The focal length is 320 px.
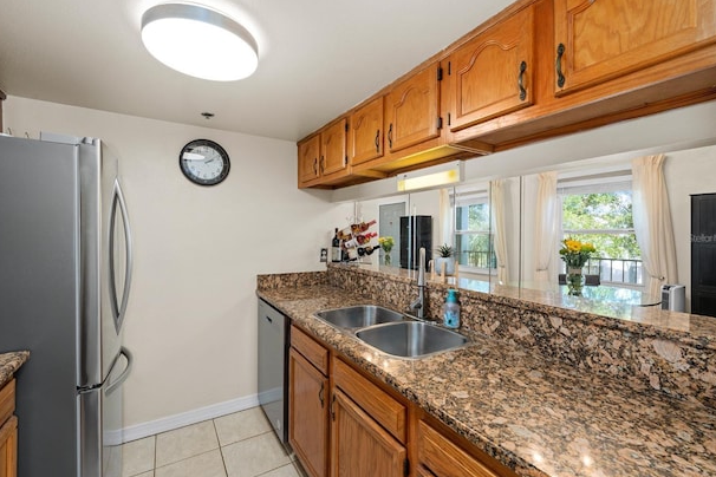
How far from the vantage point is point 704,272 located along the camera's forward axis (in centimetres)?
105

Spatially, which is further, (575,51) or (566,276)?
(566,276)

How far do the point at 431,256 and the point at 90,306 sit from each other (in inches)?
70.0

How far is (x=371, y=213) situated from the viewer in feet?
8.71

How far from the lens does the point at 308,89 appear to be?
1.77 metres

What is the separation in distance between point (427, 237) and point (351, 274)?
2.41 feet

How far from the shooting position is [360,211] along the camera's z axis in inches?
110

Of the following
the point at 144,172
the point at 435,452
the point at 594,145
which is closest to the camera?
the point at 435,452

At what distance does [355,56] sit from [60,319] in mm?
1659

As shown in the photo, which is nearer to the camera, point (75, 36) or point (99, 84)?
point (75, 36)

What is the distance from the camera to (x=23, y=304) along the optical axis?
120cm

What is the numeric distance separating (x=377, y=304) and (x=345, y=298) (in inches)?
11.0

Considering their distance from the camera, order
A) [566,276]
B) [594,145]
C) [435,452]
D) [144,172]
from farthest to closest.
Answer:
1. [144,172]
2. [566,276]
3. [594,145]
4. [435,452]

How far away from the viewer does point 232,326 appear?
2536 mm

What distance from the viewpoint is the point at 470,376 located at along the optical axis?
1074mm

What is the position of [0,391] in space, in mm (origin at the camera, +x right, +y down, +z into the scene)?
(-1234, 528, 1078)

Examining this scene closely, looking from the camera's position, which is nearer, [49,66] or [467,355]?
[467,355]

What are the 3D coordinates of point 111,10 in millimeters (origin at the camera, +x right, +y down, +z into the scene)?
(-905, -839, 1149)

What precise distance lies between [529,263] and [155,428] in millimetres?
2690

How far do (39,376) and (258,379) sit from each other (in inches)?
61.9

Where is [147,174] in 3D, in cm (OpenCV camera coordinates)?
(-149, -45, 222)

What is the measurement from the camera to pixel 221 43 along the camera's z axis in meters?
1.22

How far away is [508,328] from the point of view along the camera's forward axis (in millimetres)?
1382
